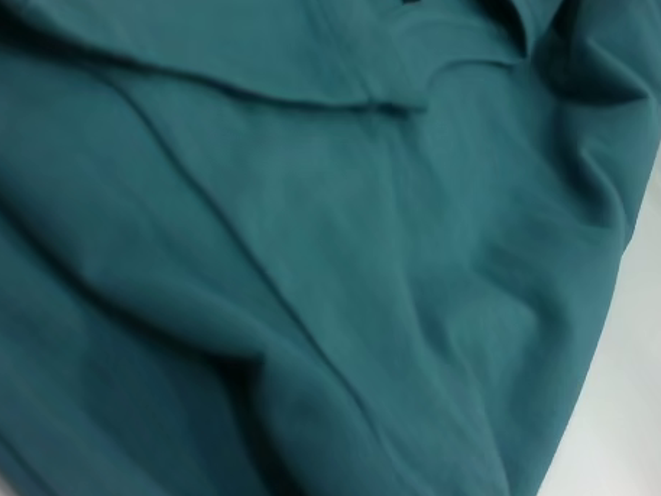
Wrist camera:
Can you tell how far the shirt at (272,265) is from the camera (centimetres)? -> Around 23.5 cm
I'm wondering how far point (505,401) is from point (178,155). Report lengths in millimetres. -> Around 137 mm
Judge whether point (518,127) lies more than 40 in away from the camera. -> Nope
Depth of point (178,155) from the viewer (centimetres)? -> Around 22.8 cm
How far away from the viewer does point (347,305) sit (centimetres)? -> Around 25.1 cm
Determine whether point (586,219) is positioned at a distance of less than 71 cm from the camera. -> Yep
